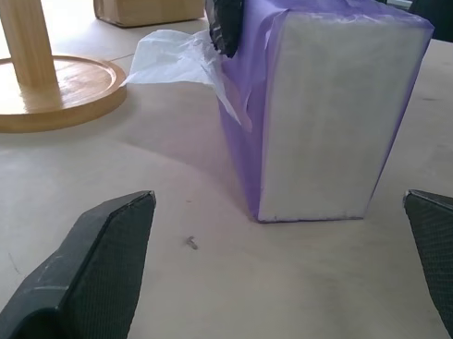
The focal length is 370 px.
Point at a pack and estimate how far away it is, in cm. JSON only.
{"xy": [318, 115], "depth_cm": 14.6}
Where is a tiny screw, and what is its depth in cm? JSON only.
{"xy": [191, 243], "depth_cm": 15.1}
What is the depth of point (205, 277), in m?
0.14
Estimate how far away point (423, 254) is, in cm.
9.1
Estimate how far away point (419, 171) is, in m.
0.22
